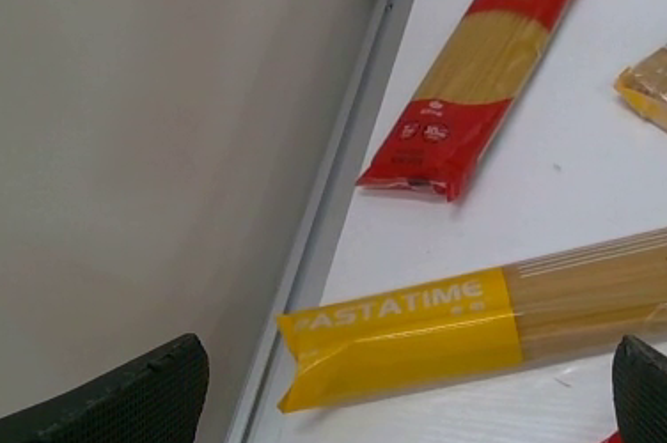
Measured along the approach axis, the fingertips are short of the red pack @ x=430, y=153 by 0.305 m.
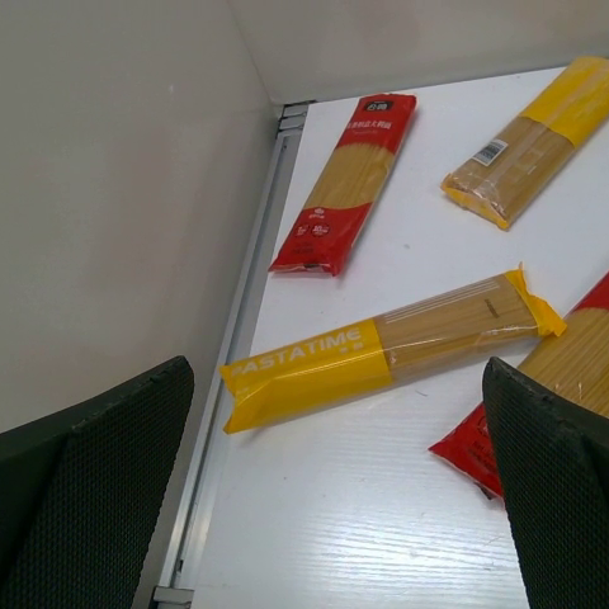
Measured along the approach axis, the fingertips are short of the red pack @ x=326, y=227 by 0.322 m.
